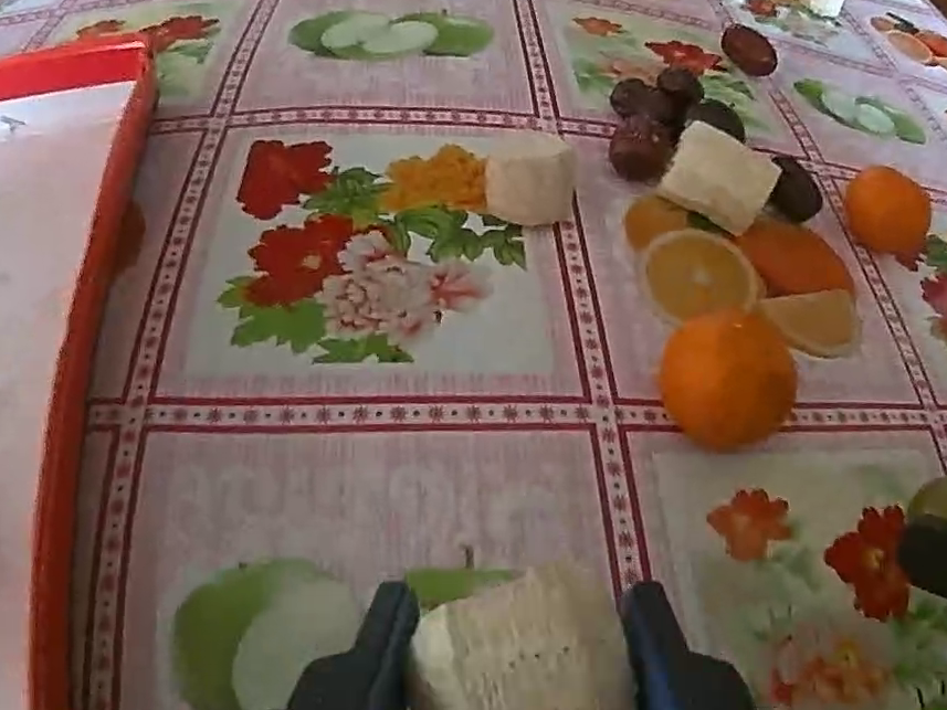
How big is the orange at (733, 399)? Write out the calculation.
Real size ≈ 3.4 cm
Edges: (706, 315), (749, 446)
Size in the image = √((749 - 706)² + (446 - 315)²) = 138 px
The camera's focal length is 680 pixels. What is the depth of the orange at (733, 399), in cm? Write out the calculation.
Depth = focal length × real size / size in the image = 680 × 3.4 / 138 = 16.8 cm
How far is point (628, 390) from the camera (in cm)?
18.1
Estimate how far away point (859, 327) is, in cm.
21.2
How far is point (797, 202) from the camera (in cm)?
22.4
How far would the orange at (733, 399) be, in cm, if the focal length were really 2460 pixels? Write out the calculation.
Depth = focal length × real size / size in the image = 2460 × 3.4 / 138 = 60.6 cm
